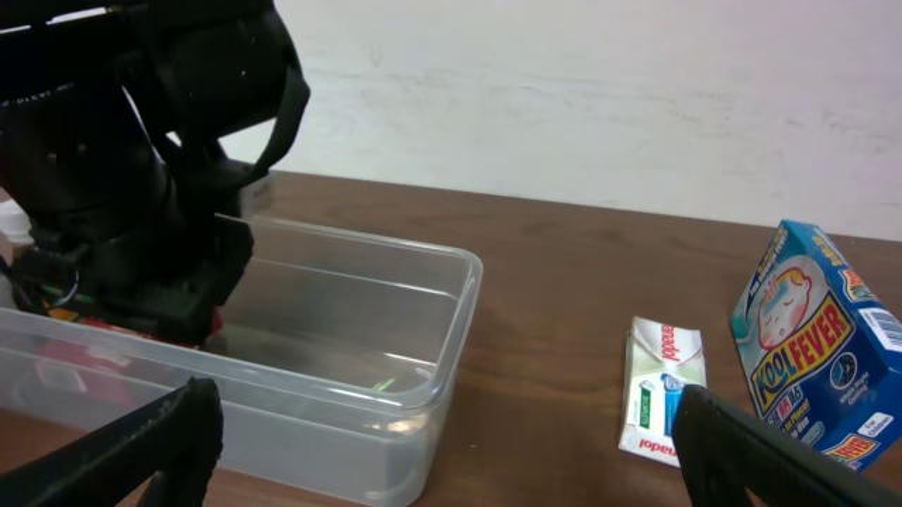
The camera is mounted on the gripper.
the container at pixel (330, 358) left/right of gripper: left
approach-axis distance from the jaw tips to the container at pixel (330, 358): 20.6 centimetres
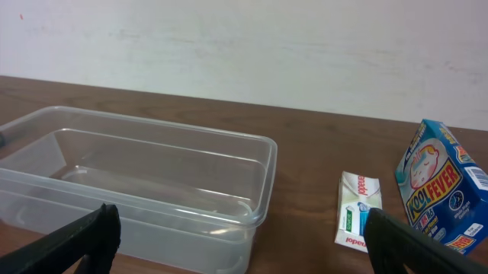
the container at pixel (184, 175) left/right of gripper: left
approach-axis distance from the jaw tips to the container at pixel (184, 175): 22.1 centimetres
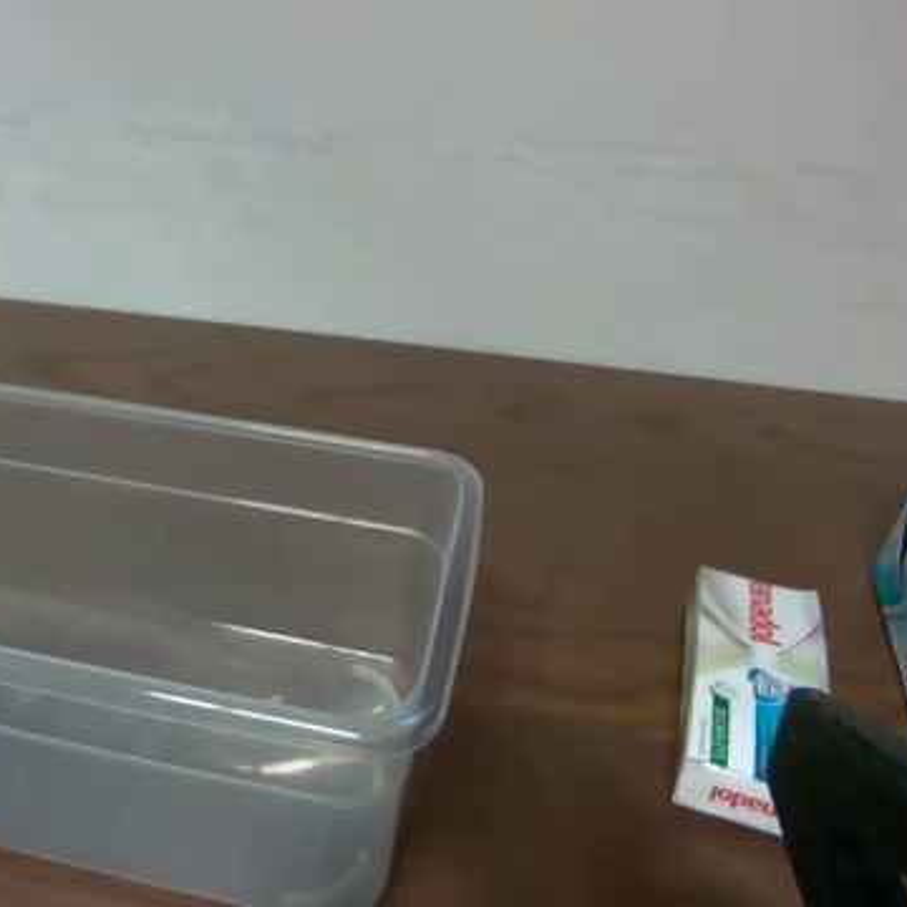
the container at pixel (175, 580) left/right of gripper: left
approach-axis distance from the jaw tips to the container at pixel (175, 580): 22.1 centimetres
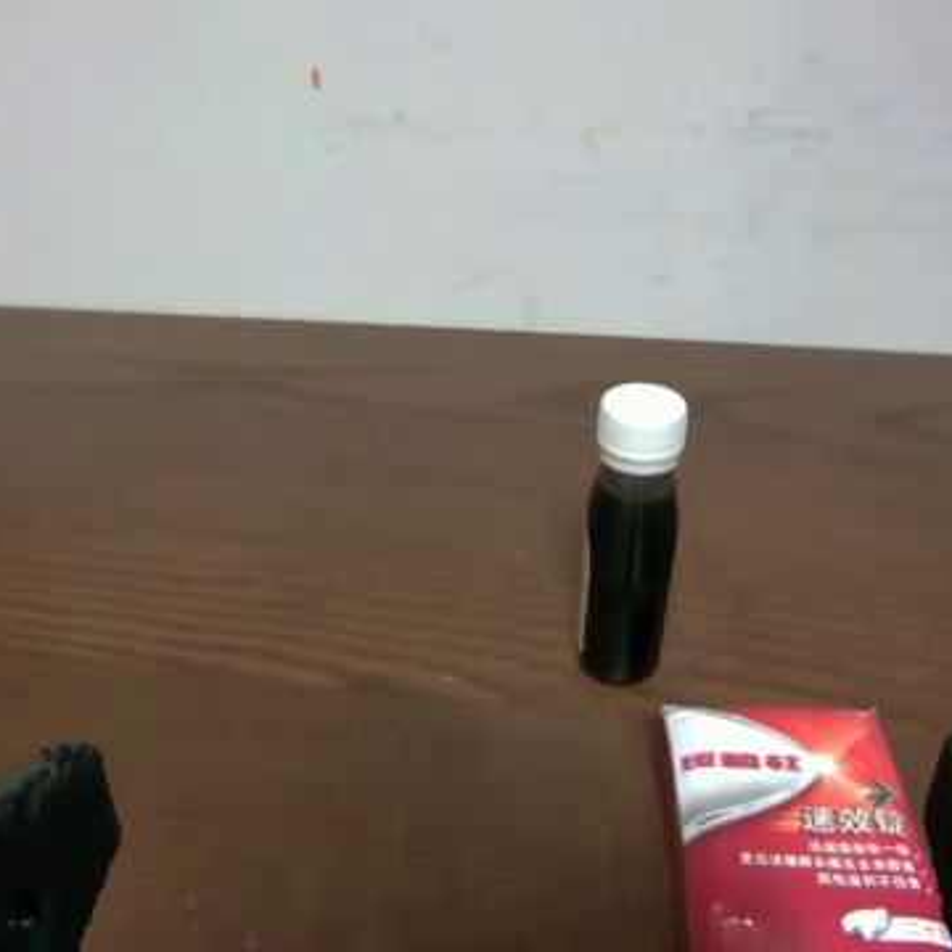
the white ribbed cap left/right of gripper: right
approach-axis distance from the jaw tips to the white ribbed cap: 19.8 centimetres
